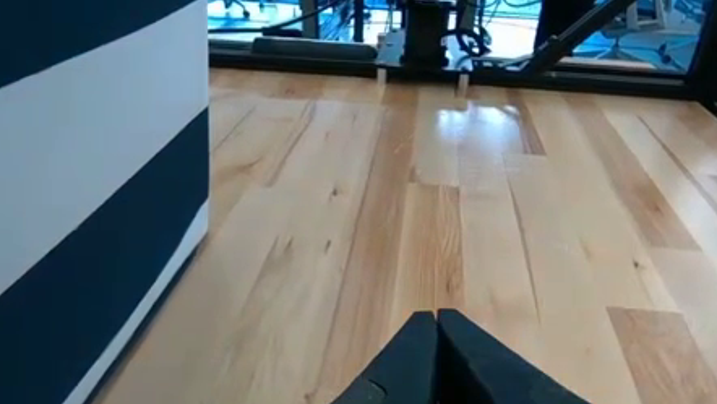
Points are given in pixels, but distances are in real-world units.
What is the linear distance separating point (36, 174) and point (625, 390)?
288 millimetres

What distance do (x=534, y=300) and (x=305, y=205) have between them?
193 mm

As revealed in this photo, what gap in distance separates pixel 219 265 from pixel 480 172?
0.823 ft

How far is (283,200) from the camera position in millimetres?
433

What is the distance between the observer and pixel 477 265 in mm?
359

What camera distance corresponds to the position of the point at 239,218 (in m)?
0.407

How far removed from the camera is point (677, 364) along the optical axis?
0.279 m

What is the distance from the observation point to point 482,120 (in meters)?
0.600

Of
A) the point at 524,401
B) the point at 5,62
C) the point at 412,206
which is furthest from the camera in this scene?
the point at 412,206

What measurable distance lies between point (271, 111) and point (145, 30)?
0.363m

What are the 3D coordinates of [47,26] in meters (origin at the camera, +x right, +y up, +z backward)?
(-0.100, 0.056, -0.180)

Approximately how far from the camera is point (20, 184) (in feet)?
0.582

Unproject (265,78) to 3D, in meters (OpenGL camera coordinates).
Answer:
(-0.120, 0.159, -0.708)

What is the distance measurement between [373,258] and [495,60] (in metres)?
0.473

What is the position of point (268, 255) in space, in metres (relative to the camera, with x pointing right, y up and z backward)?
(-0.062, -0.037, -0.366)

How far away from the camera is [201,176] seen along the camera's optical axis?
348 millimetres

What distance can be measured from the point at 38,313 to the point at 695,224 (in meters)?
0.447

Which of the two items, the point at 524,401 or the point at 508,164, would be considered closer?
the point at 524,401

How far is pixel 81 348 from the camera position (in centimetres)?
23.0

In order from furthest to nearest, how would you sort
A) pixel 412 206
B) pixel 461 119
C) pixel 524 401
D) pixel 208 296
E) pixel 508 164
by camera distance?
pixel 461 119, pixel 508 164, pixel 412 206, pixel 208 296, pixel 524 401

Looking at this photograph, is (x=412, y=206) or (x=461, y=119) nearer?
(x=412, y=206)

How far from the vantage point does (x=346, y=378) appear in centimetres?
27.2

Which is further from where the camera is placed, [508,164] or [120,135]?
[508,164]
